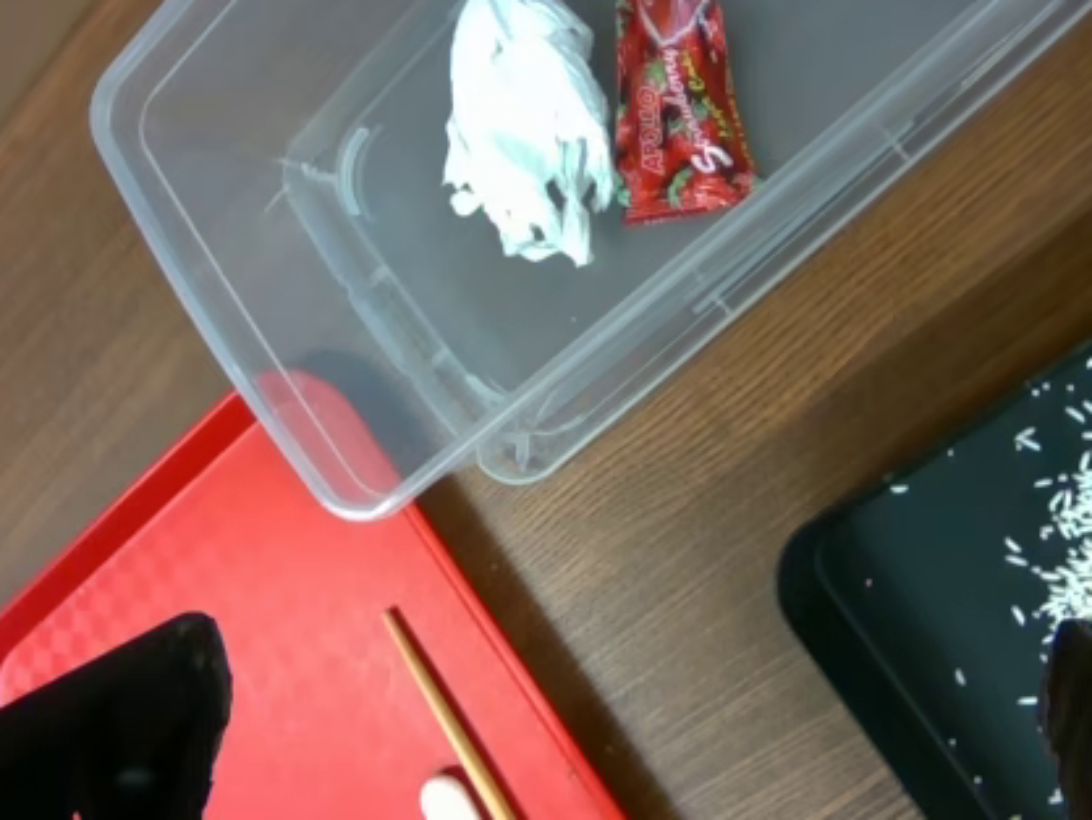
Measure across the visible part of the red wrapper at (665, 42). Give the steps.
Real size ~ 4.0 cm
Endpoints: (618, 51), (724, 32)
Size in the image = sqrt((724 - 618)**2 + (51 - 32)**2) = 108 px
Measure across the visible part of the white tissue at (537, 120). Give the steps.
Real size ~ 6.1 cm
Endpoints: (452, 116), (606, 124)
Size in the image = sqrt((606 - 452)**2 + (124 - 116)**2) = 154 px
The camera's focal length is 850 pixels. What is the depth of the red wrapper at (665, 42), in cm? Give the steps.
Depth = focal length * real size / size in the image = 850 * 4.0 / 108 = 31.5 cm
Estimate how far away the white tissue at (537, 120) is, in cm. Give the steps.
Depth = focal length * real size / size in the image = 850 * 6.1 / 154 = 33.7 cm
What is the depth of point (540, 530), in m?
0.35
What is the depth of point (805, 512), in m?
0.32
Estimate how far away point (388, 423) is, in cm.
35.8
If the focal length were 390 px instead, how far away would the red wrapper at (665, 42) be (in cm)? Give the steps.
Depth = focal length * real size / size in the image = 390 * 4.0 / 108 = 14.4 cm
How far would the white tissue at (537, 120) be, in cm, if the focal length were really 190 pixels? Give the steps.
Depth = focal length * real size / size in the image = 190 * 6.1 / 154 = 7.5 cm
